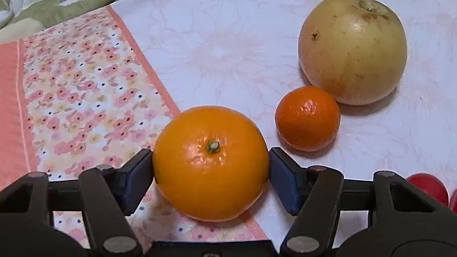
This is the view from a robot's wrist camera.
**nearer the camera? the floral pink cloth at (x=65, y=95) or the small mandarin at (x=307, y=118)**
The nearer one is the small mandarin.

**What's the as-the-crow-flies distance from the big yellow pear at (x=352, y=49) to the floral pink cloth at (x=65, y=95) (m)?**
Best guess: 0.206 m.

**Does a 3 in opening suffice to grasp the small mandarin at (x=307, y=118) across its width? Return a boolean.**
true

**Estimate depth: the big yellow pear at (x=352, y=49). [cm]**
About 15.6 cm.

